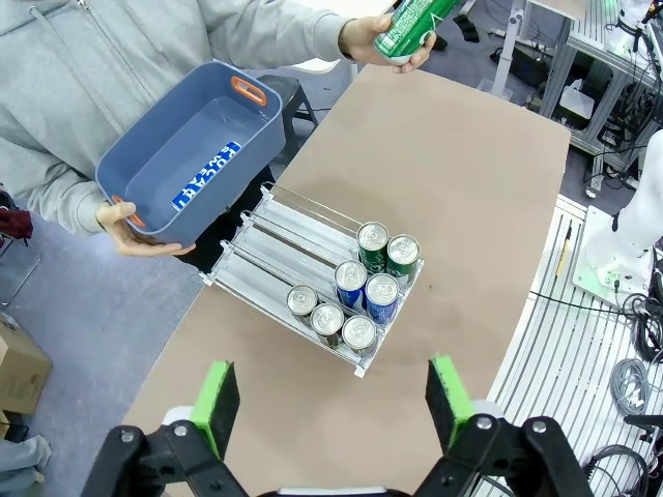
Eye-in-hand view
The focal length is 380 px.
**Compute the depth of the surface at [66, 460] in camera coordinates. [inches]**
approx. 54.9in

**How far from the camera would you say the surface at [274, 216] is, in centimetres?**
approx. 79.3cm

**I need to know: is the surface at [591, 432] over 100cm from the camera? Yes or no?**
no

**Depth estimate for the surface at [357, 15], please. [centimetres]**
approx. 110.7cm

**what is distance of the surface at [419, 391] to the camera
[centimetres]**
approx. 62.3cm

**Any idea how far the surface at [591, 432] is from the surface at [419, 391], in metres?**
approx. 0.470m

